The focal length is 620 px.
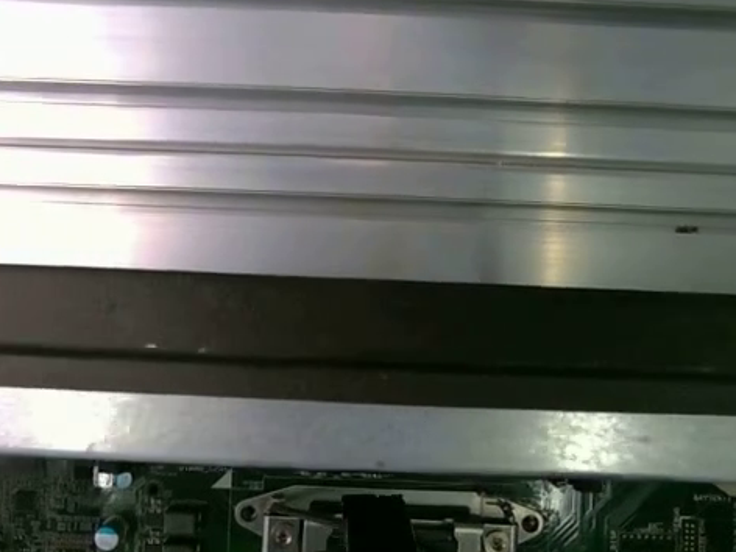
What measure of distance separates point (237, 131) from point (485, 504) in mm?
161

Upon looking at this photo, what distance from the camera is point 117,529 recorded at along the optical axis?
0.197 m

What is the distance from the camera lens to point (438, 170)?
24.1cm

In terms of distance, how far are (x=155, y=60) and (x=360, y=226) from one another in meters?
0.101

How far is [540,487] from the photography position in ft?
0.690

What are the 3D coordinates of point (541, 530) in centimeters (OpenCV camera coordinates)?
(5.8, 8.6, 20.9)

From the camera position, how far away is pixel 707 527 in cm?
21.3

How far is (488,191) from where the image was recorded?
242 mm

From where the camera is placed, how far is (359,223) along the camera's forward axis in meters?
0.239

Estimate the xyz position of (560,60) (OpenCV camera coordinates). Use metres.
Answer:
(0.074, -0.084, 0.242)

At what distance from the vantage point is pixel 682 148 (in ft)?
0.806

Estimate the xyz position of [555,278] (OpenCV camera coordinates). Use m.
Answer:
(0.072, 0.001, 0.241)

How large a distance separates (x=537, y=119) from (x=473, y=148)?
0.091 feet

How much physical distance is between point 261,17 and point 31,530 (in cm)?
20.1

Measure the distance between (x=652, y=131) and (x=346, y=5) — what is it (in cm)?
12.8

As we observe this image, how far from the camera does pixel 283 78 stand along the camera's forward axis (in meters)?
0.235

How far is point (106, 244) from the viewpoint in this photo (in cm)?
23.2

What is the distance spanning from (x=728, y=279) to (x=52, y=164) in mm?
265
